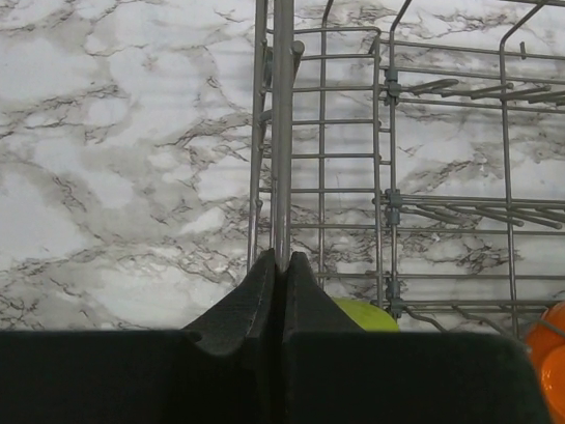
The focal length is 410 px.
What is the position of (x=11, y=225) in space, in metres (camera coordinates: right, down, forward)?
(-0.231, 0.011, 0.356)

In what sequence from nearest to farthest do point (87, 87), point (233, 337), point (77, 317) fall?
point (233, 337)
point (77, 317)
point (87, 87)

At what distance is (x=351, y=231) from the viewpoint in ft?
1.233

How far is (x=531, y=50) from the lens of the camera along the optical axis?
418mm

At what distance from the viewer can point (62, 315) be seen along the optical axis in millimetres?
348

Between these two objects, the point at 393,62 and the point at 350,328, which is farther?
the point at 393,62

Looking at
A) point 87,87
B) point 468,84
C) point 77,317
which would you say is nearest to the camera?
point 77,317

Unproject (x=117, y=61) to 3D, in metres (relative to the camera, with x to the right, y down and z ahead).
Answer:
(-0.154, -0.140, 0.384)

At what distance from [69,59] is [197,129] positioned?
134mm

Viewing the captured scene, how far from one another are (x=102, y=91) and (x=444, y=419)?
1.352ft

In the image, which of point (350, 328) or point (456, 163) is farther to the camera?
point (456, 163)

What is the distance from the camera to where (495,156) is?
397 millimetres

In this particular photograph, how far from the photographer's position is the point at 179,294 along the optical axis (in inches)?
14.07

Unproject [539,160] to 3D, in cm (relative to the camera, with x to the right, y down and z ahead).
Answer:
(26.4, -5.3, 39.9)

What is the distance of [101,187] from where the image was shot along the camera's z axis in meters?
0.366

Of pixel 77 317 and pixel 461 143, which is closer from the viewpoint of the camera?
pixel 77 317

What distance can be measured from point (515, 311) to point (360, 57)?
287 mm

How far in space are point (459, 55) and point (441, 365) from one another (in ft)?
1.484

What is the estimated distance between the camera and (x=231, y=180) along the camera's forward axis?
0.375 metres

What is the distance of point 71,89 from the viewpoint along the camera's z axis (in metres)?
0.377

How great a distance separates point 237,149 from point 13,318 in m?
0.235

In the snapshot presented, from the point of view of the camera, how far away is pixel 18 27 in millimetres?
382

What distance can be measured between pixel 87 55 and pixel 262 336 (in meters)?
0.389
